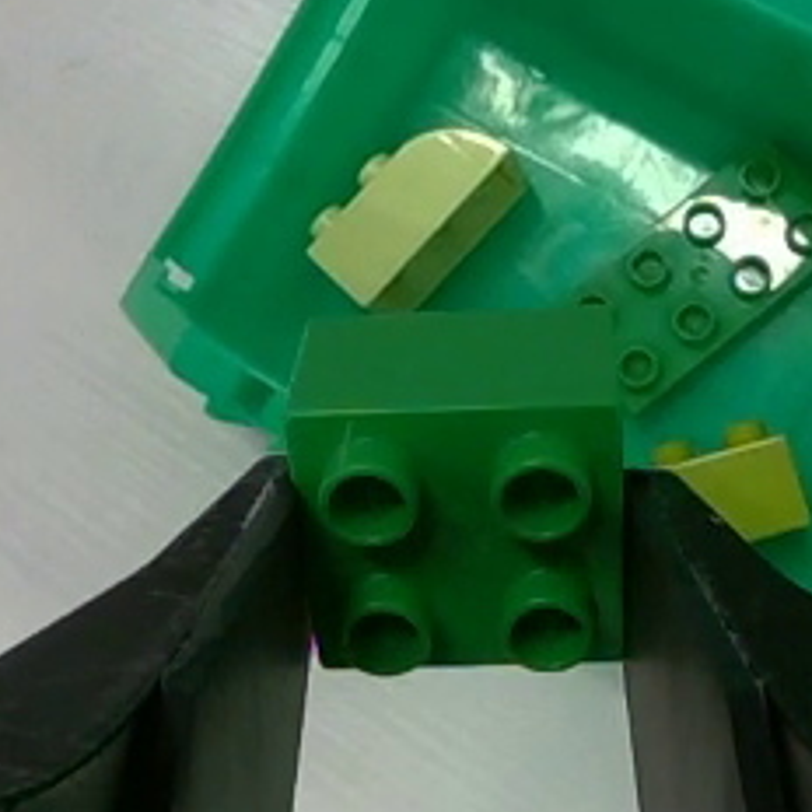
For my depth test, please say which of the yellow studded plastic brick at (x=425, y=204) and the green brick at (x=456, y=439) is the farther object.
The yellow studded plastic brick.

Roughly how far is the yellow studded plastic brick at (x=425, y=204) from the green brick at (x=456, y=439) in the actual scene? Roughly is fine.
18 cm.

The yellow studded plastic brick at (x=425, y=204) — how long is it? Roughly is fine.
5 cm.

